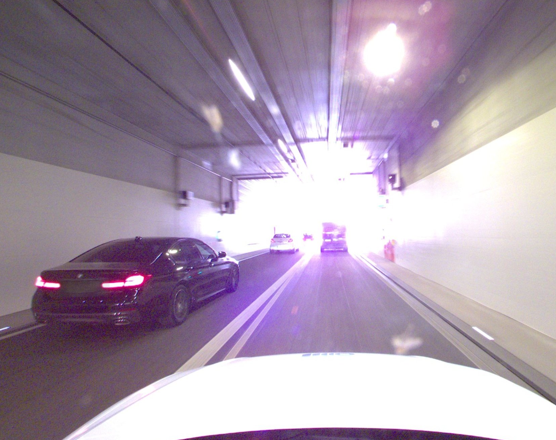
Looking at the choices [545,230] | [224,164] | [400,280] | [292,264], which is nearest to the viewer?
[545,230]

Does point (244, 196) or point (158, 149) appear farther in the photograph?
point (244, 196)

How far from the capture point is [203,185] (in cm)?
1632

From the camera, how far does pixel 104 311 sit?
4222 millimetres

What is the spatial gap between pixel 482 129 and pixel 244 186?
1869 cm

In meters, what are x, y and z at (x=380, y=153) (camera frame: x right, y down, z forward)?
(4.94, -3.12, 15.22)

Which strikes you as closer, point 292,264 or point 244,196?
point 292,264

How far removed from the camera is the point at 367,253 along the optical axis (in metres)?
19.7

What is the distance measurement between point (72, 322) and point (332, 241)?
63.0 feet

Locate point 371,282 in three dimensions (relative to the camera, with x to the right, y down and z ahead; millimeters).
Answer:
(2683, 1757, 9002)

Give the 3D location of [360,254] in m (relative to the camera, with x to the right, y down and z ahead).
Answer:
(5.11, 2.08, 19.49)

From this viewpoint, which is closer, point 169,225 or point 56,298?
point 56,298

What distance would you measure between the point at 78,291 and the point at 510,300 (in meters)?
6.25

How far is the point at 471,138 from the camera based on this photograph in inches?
239

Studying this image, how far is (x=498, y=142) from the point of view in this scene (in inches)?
202

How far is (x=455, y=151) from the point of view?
6961mm

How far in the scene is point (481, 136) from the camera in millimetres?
5717

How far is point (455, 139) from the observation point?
6.88m

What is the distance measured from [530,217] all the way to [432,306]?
2474mm

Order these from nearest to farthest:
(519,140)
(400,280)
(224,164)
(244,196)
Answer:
(519,140)
(400,280)
(224,164)
(244,196)

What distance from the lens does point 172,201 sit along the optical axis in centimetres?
1336

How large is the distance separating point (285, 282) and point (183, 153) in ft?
25.6

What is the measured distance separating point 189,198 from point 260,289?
6.42 meters
